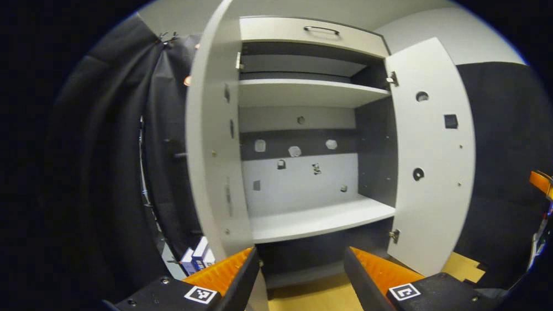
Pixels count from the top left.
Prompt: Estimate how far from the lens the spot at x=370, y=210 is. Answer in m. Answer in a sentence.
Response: The spot at x=370, y=210 has a depth from the camera of 0.496 m.

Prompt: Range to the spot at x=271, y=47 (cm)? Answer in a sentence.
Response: The spot at x=271, y=47 appears at a camera distance of 44.2 cm.

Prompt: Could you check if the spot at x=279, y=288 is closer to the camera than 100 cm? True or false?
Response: true

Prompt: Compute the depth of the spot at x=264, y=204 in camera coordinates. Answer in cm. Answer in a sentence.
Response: From where the picture was taken, the spot at x=264, y=204 is about 67.1 cm away.

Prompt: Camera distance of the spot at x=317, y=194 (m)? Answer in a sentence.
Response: The spot at x=317, y=194 appears at a camera distance of 0.698 m.

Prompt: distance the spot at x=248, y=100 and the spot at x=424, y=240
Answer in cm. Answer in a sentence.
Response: A straight line from the spot at x=248, y=100 to the spot at x=424, y=240 would be 72.4 cm long.

